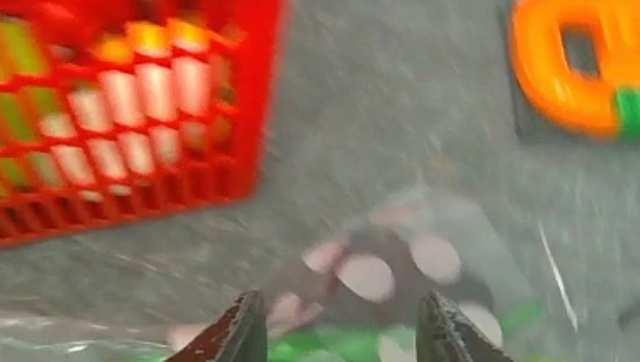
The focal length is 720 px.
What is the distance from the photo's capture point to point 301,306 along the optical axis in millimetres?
327

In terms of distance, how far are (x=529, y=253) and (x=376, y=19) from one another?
8.43 inches

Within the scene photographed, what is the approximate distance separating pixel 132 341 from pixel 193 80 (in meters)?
0.161

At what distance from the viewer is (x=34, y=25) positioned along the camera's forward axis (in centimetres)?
25.8

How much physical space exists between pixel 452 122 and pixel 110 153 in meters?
0.241

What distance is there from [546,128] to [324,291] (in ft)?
0.803

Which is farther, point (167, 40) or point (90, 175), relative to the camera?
point (90, 175)

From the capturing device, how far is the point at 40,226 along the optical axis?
16.30 inches

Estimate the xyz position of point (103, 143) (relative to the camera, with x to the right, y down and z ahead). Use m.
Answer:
(-0.104, -0.018, 0.354)

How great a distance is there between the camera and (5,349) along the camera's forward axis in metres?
0.404

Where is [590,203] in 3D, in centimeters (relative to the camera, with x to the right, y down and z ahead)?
(18.1, 1.5, 47.1)

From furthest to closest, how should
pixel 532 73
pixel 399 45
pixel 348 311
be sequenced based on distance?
pixel 399 45
pixel 532 73
pixel 348 311

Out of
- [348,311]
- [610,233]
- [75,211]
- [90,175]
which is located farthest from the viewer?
[610,233]

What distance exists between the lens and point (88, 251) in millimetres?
437

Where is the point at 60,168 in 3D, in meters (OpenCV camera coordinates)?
(-0.127, -0.006, 0.358)

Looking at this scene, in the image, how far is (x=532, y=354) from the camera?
415mm

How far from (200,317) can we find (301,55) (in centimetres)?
20.9

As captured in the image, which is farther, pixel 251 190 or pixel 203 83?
pixel 251 190

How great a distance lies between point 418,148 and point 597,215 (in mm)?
127

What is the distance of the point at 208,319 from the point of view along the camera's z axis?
418 millimetres

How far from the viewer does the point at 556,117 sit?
0.487 meters

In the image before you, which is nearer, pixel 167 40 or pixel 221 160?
pixel 167 40

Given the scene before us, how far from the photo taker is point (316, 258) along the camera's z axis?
0.347 metres
